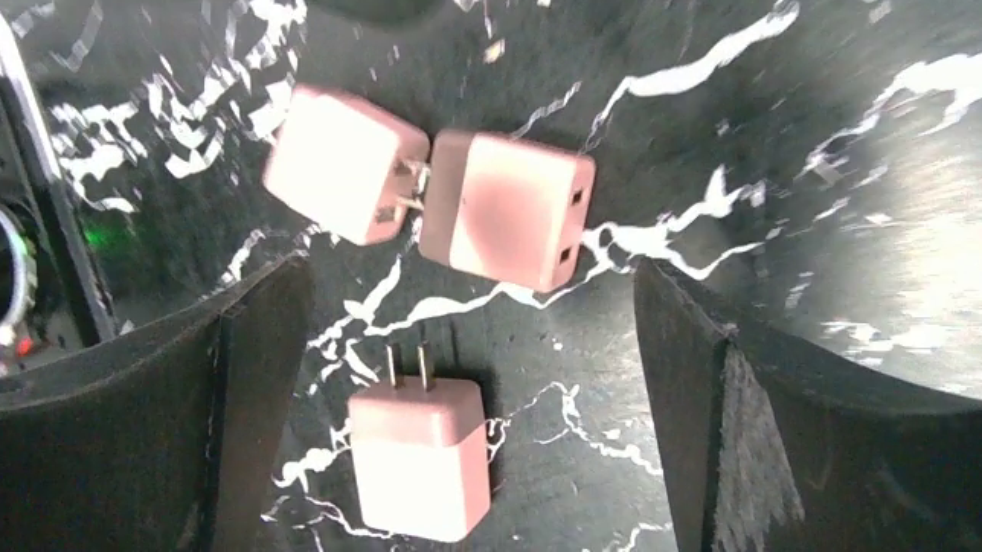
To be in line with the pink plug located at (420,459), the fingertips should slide 0.019 meters to the left.
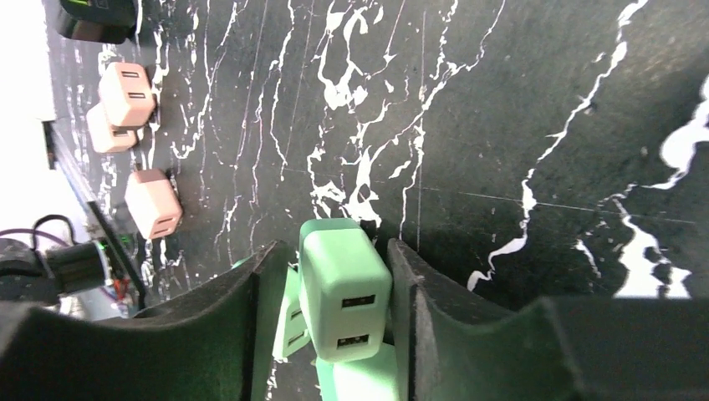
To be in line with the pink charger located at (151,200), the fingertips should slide 0.152 meters to the left.
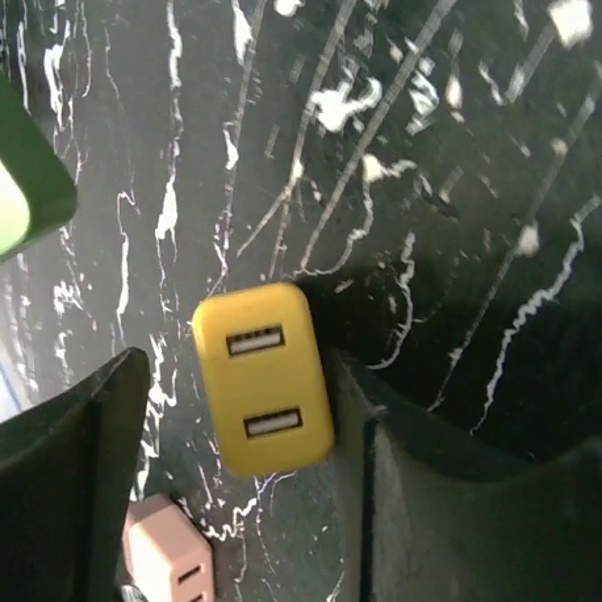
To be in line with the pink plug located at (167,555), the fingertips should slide 0.035 meters to the left.
